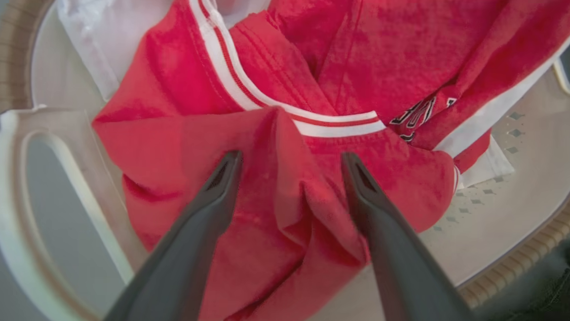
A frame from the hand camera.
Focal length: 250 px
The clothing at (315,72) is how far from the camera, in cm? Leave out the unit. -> 16.2
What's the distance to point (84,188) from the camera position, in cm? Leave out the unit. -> 11.6
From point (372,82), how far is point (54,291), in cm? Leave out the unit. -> 18.3
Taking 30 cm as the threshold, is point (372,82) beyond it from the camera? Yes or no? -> no
